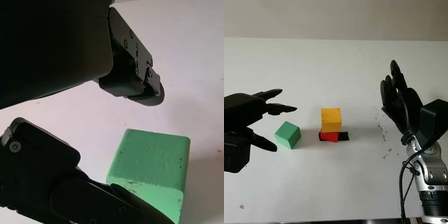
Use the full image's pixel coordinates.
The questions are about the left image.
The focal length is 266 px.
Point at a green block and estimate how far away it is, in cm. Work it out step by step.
Pixel: (151, 176)
Edge pixels: (109, 170), (185, 181)
Span in the image = √((185 - 109)² + (181 - 170)²) = 77 px
Real span ≈ 4.5 cm
Distance = focal length × real span / span in the image = 266 × 4.5 / 77 = 15.5 cm
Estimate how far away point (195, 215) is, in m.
0.191
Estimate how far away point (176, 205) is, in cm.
15.6
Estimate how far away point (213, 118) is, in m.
0.268
